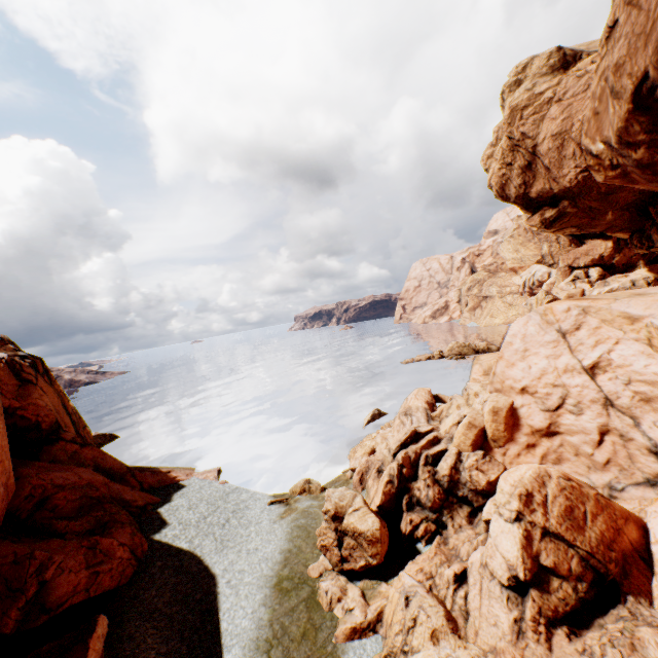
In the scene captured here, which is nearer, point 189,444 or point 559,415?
point 559,415

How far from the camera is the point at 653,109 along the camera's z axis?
9.08 meters

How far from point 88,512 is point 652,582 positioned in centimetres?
2216

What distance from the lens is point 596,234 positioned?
7125cm

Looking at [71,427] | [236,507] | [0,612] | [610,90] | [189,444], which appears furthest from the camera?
[189,444]

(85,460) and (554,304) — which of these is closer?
(554,304)

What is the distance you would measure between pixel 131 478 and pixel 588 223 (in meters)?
53.0

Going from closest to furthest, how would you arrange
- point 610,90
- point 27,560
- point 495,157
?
1. point 610,90
2. point 27,560
3. point 495,157

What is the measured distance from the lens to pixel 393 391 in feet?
145

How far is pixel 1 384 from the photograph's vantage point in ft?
71.9

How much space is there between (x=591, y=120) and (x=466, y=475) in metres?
15.1

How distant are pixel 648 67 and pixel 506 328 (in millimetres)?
79322

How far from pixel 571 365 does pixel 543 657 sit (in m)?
9.63

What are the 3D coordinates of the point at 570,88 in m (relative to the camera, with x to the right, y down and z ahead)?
(24.66, -24.56, 33.66)

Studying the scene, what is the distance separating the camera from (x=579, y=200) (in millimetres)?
35750

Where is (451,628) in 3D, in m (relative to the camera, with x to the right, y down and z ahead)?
(3.92, 9.55, 10.48)

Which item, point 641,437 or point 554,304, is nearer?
point 641,437

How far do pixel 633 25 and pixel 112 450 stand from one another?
52.6 metres

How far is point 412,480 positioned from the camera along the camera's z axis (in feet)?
54.1

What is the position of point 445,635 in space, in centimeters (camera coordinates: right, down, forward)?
(365, 961, 1030)

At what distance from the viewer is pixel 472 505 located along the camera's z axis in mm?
15570

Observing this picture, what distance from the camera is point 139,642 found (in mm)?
11562

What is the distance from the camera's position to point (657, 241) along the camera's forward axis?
3650 centimetres
